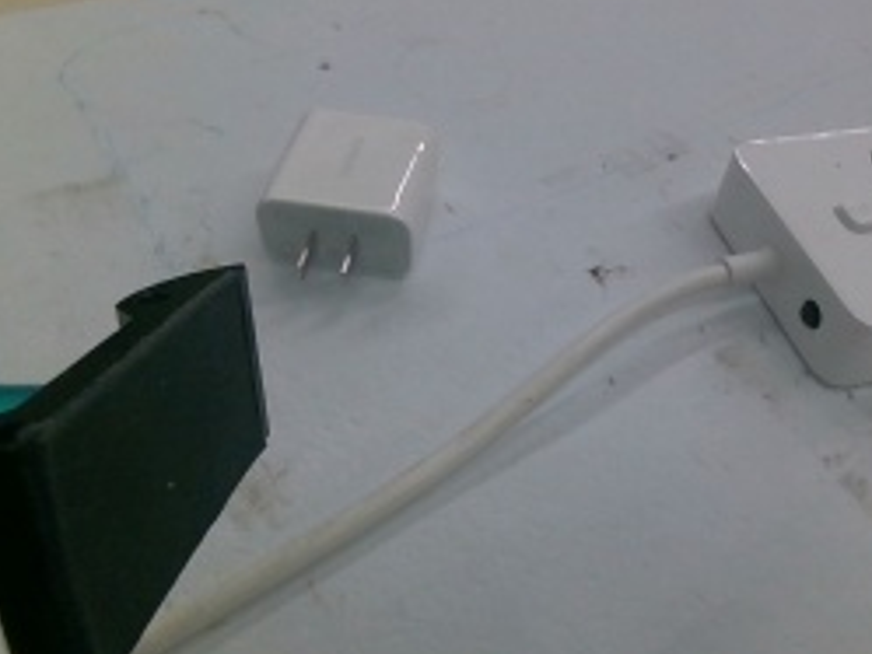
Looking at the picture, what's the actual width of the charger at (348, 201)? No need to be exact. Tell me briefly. A gripper closing on the charger at (348, 201) needs an opening of about 5 centimetres.
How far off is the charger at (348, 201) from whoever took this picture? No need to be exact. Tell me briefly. Measured from the camera, the charger at (348, 201) is 22 centimetres away.
